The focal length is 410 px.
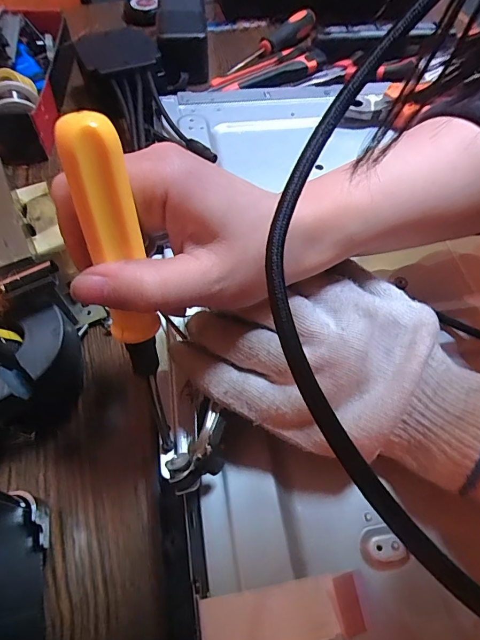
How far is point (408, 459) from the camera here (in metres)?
0.211

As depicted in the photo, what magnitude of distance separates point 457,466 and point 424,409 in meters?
0.029

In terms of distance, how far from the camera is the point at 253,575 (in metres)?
0.193

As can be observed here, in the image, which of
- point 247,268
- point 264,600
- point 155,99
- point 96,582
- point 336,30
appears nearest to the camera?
point 247,268

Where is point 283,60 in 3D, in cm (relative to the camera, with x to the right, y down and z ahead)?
(4.8, -28.7, 45.1)

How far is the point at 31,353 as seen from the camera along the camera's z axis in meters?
0.212

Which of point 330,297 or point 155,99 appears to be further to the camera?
point 155,99

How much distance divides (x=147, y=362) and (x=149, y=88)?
0.317 meters

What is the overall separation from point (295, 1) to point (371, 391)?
54.1 cm

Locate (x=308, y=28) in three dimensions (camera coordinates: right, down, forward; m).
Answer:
(0.084, -0.358, 0.501)

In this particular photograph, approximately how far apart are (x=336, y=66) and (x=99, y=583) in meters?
0.515

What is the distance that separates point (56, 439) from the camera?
243mm

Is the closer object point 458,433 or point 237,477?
point 458,433

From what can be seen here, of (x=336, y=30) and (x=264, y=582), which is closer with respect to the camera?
(x=264, y=582)

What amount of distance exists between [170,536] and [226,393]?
3.21 inches

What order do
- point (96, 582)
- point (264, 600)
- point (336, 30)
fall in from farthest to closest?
point (336, 30), point (96, 582), point (264, 600)

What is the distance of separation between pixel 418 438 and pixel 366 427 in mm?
33

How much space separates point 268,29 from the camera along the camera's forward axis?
0.509 meters

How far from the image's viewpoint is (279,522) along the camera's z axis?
8.11 inches

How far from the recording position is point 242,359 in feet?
0.642

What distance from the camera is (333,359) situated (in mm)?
191

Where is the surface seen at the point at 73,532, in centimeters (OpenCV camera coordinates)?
(-9.0, 11.5, 22.1)

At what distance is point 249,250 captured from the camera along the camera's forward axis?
16.1 cm
